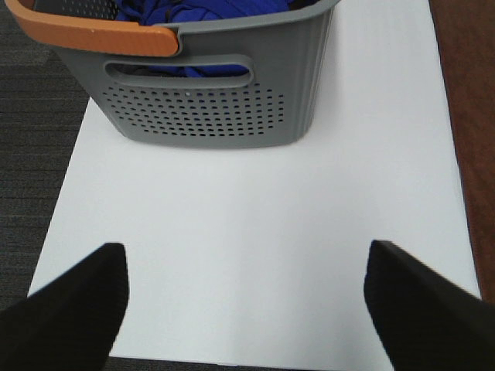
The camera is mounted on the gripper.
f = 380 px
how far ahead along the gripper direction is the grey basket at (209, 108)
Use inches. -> 9.7 in
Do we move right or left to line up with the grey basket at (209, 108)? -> left
